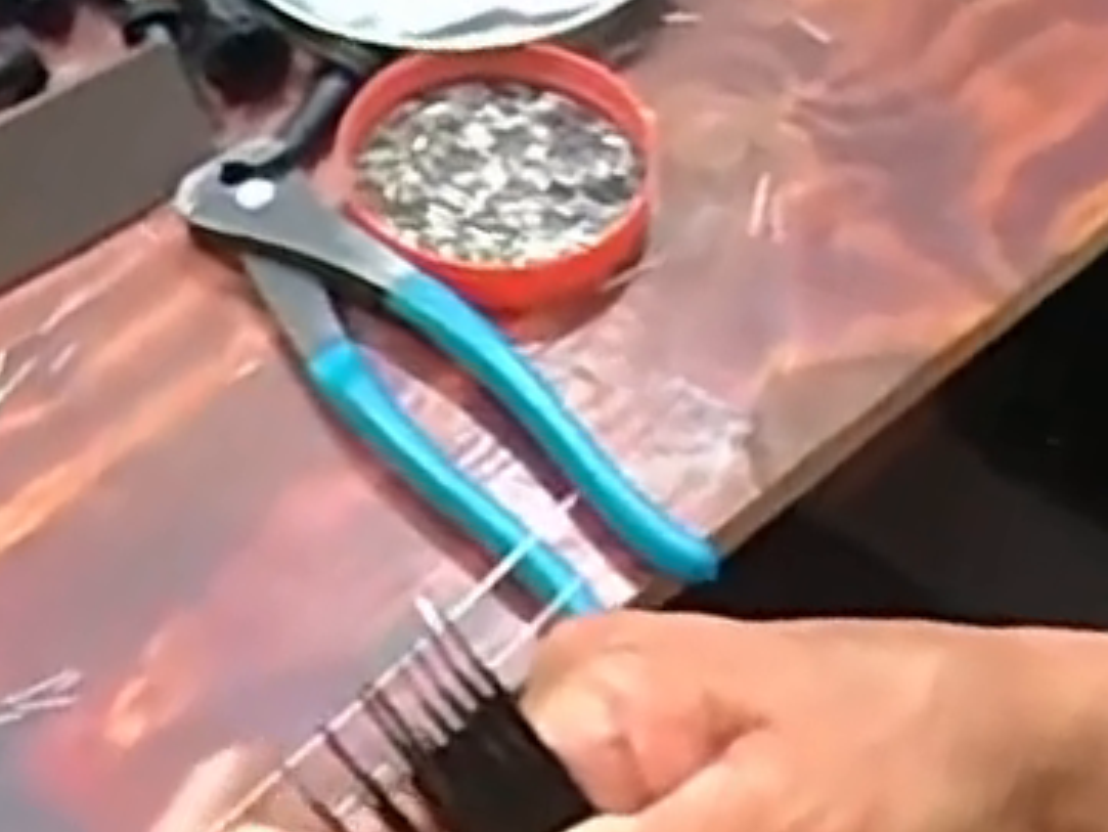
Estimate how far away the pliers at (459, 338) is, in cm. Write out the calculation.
Edges: (201, 167), (717, 558)
Physical size across the line of sight ≈ 15.1 cm
Size in the image = √((717 − 201)² + (558 − 167)²) = 647 px
Focal length ≈ 1860 px
Depth = focal length × physical size / size in the image = 1860 × 15.1 / 647 = 43.4 cm
